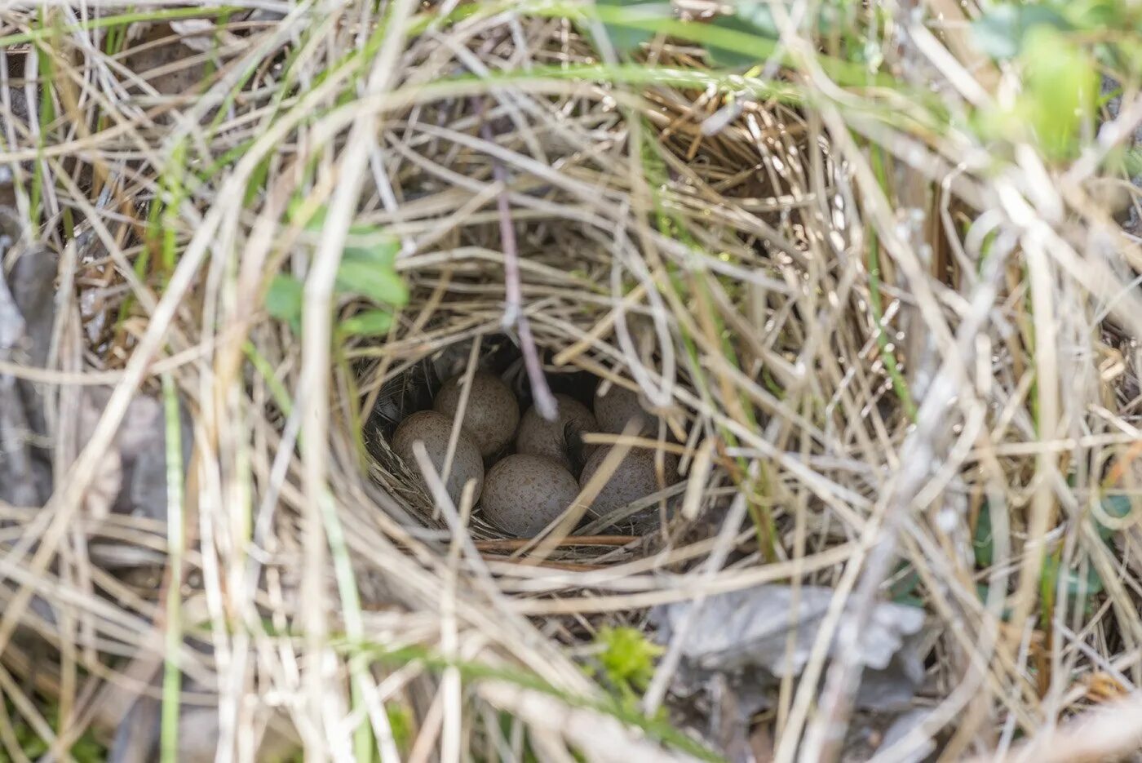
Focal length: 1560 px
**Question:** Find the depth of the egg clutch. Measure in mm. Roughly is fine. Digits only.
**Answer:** 375

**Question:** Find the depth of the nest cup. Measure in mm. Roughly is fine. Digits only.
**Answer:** 394

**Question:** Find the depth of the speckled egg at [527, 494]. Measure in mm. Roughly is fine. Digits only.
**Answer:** 350

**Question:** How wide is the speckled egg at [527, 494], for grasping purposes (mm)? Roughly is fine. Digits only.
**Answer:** 18

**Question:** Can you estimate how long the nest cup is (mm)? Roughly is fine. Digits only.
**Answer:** 74

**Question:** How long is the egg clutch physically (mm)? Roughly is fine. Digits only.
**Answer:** 66

